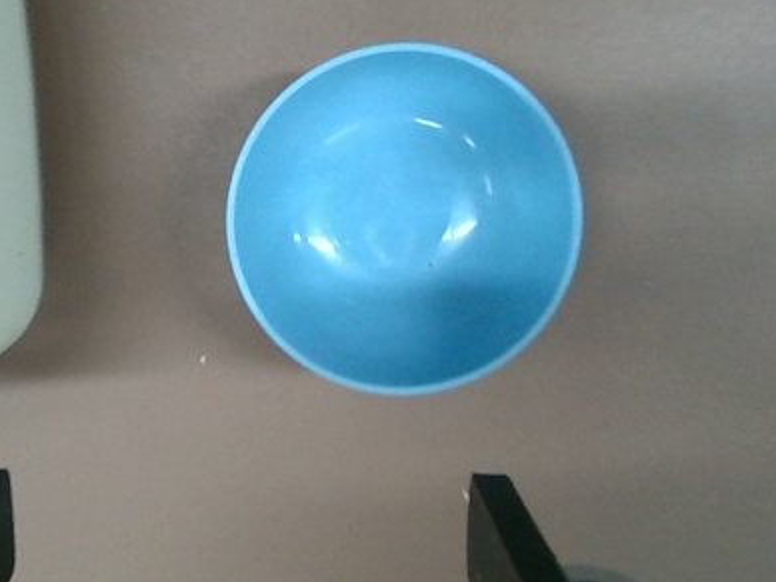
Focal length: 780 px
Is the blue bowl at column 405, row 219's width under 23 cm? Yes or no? yes
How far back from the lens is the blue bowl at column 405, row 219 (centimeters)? 33.3 cm
